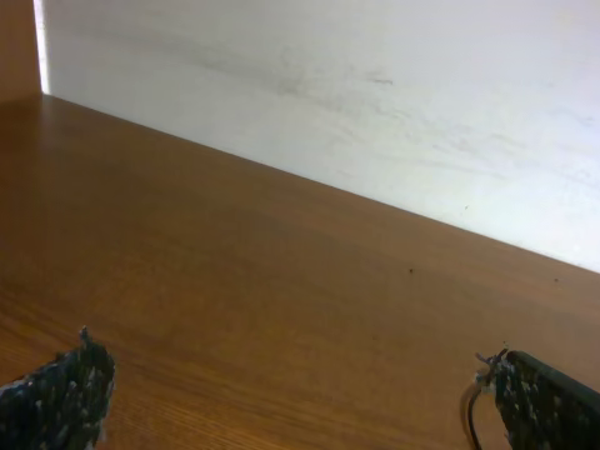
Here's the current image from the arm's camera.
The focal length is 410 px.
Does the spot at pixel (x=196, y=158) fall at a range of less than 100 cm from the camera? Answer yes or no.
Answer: yes
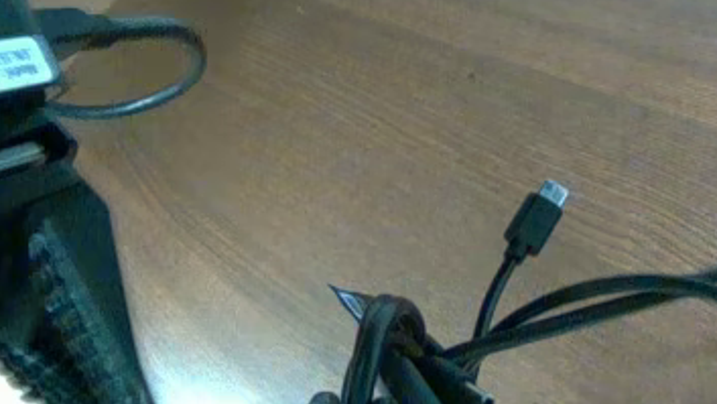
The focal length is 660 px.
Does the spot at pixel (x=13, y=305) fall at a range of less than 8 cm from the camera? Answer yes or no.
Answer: no
